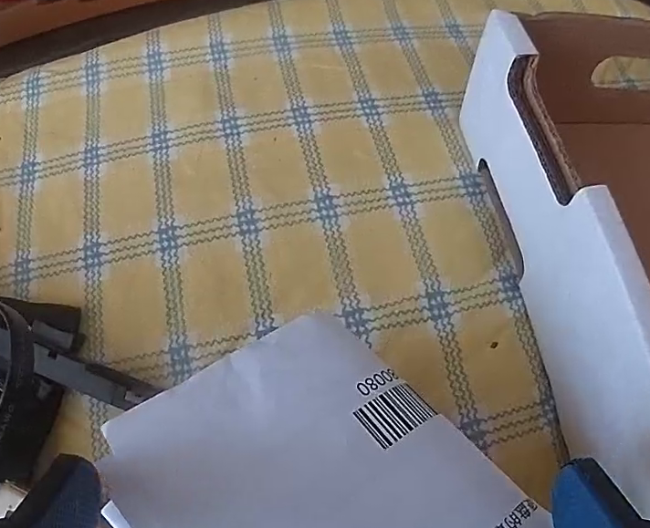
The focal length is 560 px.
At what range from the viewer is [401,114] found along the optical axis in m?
0.233

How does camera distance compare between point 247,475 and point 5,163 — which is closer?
point 247,475

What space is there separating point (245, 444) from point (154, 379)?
6.5cm

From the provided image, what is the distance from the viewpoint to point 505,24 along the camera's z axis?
0.569ft

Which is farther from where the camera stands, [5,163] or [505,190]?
[5,163]

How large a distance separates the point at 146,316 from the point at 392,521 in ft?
0.365

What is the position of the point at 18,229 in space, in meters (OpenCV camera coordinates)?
(-0.121, -0.015, 0.199)

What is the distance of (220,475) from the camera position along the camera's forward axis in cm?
11.5

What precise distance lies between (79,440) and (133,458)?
0.060m

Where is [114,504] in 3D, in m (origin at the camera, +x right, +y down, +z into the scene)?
(-0.046, 0.052, 0.108)

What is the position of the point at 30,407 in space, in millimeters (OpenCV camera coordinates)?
(-95, 45, 160)

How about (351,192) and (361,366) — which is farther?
(351,192)

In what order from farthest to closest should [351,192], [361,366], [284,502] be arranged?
[351,192]
[361,366]
[284,502]

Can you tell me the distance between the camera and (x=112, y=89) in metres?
0.232

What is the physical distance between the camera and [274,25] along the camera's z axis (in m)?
0.251

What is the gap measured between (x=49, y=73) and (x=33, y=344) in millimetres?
137

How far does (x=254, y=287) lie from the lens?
0.191 m

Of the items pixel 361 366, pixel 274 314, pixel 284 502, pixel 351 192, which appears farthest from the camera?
pixel 351 192

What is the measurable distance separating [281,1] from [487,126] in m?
0.129

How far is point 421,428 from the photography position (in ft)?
0.416

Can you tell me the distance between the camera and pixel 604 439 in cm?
13.8

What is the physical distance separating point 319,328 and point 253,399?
0.087 ft

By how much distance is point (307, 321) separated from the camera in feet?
0.474
